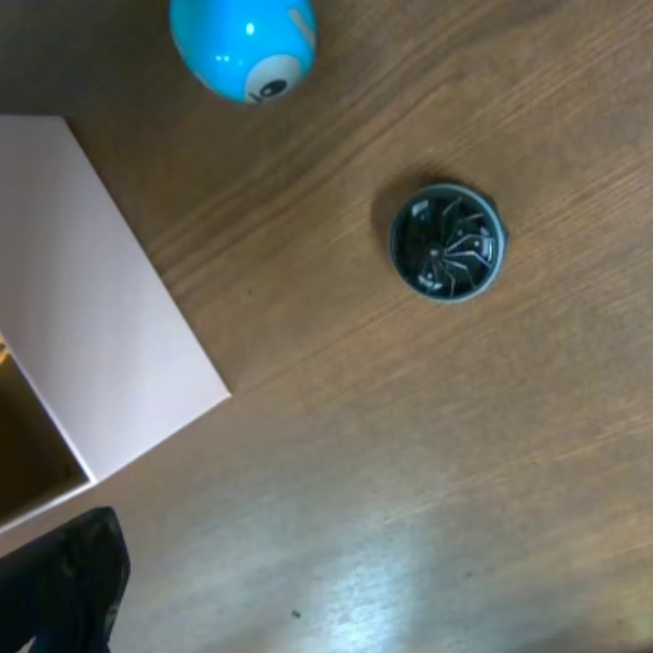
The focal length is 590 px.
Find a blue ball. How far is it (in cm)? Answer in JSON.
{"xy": [245, 38], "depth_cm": 23.1}
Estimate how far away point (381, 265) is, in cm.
29.8
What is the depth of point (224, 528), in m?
0.392
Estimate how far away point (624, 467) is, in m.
0.287
